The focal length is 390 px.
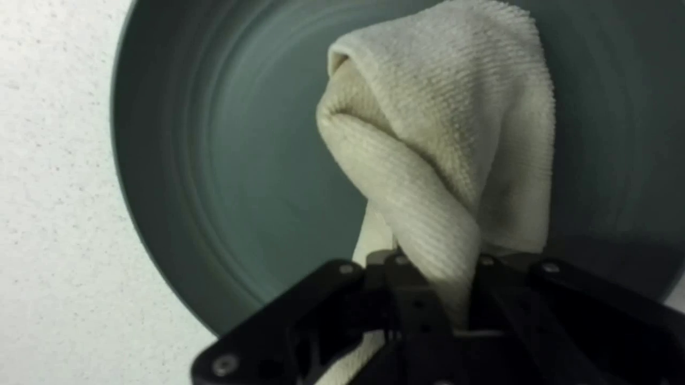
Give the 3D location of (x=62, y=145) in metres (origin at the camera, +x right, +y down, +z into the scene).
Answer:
(-0.173, -0.030, 0.241)

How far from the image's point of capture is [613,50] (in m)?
0.159

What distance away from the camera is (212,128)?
0.681 ft

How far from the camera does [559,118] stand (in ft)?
0.561

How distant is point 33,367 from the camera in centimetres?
33.5

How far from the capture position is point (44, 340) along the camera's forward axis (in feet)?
1.041

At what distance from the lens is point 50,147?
0.798 ft

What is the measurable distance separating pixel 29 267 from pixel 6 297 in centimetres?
4.6

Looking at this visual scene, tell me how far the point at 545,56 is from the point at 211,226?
18.9cm

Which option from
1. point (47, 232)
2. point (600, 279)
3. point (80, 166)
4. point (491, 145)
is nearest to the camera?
point (600, 279)

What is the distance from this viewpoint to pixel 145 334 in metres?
0.287

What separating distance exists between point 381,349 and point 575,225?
0.137 metres

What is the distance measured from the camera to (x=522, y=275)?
12.1 cm

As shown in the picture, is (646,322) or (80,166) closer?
(646,322)

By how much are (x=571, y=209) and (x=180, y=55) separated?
0.196 metres

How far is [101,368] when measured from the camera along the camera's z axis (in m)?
0.314

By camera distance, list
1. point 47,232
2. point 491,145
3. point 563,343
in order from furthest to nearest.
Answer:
point 47,232, point 491,145, point 563,343

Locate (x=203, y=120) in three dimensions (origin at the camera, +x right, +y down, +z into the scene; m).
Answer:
(-0.074, -0.039, 0.206)

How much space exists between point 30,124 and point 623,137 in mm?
319

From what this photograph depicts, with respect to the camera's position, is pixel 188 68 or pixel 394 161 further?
pixel 188 68

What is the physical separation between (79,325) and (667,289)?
0.369m

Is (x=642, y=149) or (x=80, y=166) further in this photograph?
(x=80, y=166)

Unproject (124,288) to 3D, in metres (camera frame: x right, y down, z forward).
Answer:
(-0.153, 0.066, 0.275)
